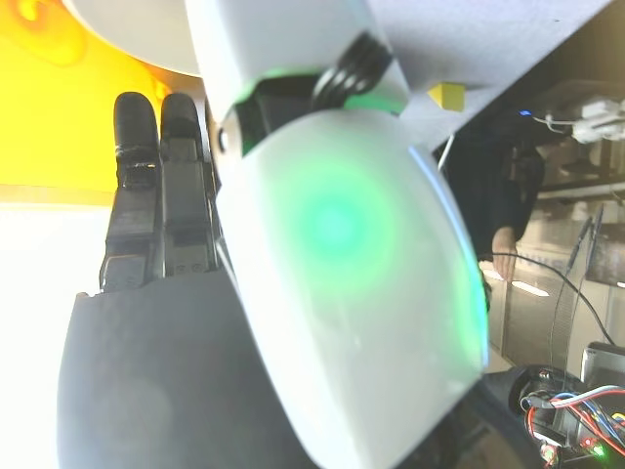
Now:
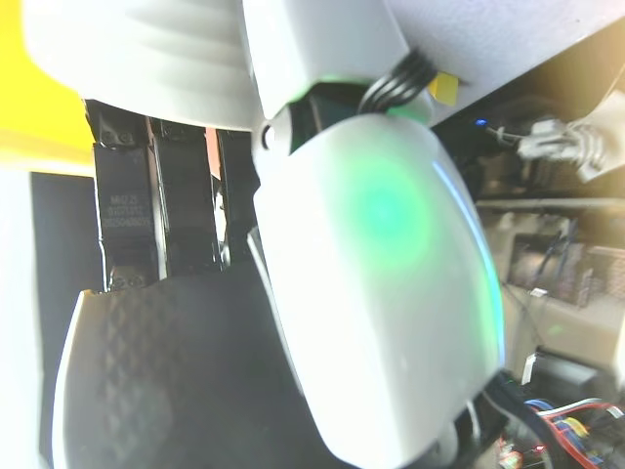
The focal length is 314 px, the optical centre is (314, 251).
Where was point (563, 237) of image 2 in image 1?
out of view
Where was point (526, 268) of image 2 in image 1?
[606, 261]
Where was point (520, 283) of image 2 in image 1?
[600, 278]
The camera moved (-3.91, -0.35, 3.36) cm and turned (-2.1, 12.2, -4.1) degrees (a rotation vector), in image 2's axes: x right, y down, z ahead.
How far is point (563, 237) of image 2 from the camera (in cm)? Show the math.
Same point in image 1: out of view, so can't triangulate
Depth ≈ 83.3 cm
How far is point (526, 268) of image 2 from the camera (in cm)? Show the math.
Same point in image 1: (606, 261)
Lens distortion: too large to triangulate
Depth ≈ 92.1 cm
